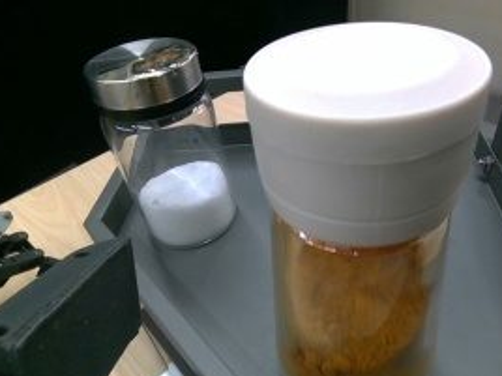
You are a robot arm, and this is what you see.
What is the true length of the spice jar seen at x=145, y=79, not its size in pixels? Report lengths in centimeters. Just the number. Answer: 11.6
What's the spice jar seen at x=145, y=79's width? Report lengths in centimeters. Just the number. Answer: 5.5
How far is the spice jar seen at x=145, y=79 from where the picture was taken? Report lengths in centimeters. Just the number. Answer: 18.4
